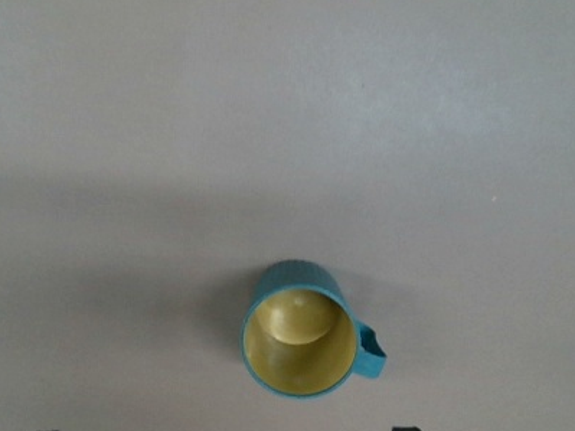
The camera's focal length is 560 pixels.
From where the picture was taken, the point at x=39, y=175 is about 462 mm away.
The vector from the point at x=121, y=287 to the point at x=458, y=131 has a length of 308 mm.
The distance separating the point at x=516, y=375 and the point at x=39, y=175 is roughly 439 mm.
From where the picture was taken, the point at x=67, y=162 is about 460 mm away.
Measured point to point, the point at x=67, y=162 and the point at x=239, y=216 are 152 mm apart.
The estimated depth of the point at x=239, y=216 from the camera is 464 mm.
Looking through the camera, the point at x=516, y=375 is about 478 mm away.
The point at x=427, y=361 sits 477 mm from the camera.
